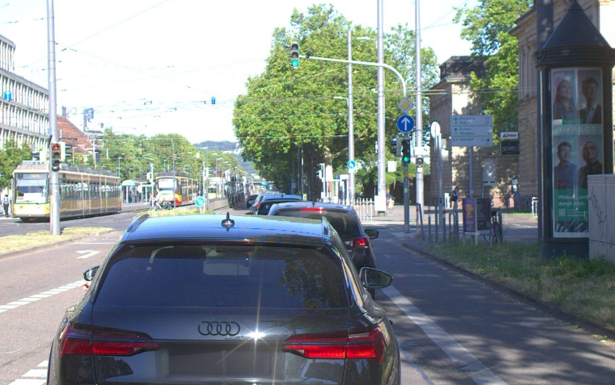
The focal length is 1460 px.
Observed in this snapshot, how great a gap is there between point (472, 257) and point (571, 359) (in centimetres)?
1717

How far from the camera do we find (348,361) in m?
6.90

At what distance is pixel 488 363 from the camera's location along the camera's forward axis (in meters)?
14.0

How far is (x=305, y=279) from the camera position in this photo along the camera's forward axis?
7.09 metres

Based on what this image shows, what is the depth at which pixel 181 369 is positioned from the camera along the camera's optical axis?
6.94 meters

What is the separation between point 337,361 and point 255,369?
42 cm

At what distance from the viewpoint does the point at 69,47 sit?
49446 mm

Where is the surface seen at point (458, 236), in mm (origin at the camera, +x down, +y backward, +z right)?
(1152, -38902, 4027)

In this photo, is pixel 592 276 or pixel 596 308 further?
pixel 592 276

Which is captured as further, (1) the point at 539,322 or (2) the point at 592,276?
(2) the point at 592,276

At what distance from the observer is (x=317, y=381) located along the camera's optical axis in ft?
22.4

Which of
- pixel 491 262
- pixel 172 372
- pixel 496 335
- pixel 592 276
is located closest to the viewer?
pixel 172 372

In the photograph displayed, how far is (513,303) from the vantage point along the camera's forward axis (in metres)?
21.6

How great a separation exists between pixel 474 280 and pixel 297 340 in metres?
20.2

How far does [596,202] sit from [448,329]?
1283 cm

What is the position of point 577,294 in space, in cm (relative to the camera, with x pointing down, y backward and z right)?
(143, -2069, 382)

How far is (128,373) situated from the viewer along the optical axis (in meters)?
6.95

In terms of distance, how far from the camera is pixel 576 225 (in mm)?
29506

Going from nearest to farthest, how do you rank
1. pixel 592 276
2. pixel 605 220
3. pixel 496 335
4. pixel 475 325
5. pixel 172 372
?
pixel 172 372 → pixel 496 335 → pixel 475 325 → pixel 592 276 → pixel 605 220

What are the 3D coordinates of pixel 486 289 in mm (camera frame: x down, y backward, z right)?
(1604, -24335, 2980)

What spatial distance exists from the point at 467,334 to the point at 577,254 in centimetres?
1320

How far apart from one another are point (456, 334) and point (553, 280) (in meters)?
6.96
